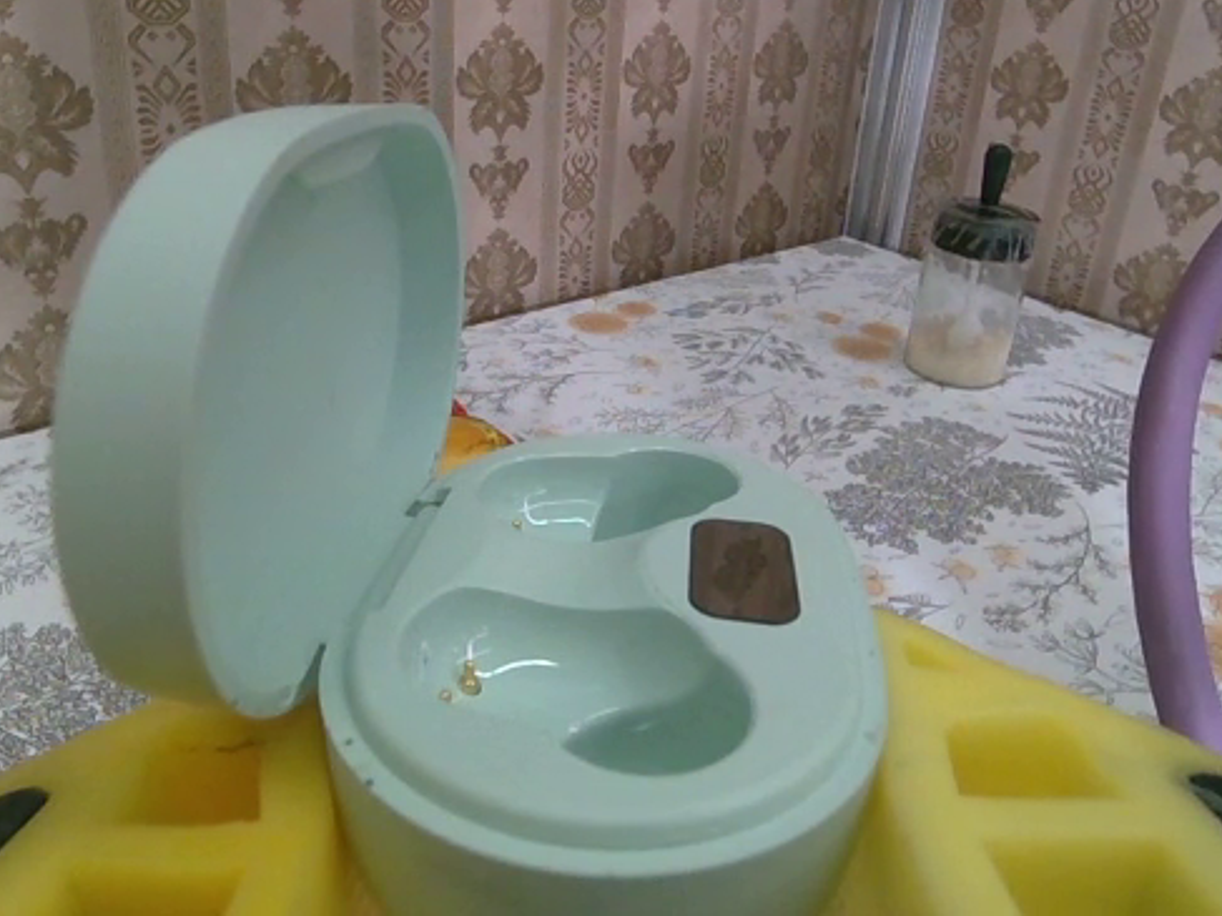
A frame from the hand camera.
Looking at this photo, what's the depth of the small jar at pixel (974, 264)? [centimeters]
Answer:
roughly 59.8cm
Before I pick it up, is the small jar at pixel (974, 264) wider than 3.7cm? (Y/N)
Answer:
Y
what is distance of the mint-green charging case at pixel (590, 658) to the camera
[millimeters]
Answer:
roughly 71mm
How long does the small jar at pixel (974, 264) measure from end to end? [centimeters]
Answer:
roughly 11.8cm
